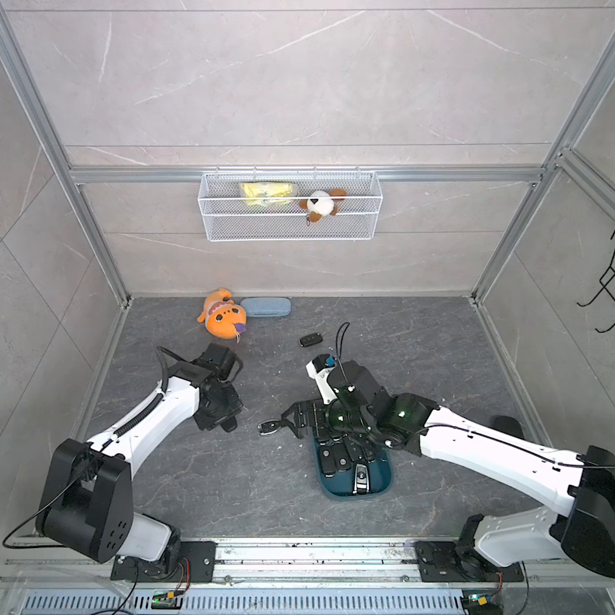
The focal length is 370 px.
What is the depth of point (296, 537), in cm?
78.8
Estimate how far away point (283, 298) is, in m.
1.197
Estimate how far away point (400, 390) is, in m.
1.011
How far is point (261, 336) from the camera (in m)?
1.127
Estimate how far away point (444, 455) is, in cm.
52.6
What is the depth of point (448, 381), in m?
1.028
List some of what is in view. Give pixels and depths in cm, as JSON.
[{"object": "orange plush toy", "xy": [224, 319], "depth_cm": 106.7}, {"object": "black key", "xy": [314, 339], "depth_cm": 110.0}, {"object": "white wire basket", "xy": [230, 211], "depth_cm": 89.9}]
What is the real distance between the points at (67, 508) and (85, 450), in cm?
7.2
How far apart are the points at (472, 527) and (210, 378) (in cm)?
53.7
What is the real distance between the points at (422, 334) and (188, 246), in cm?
75.9
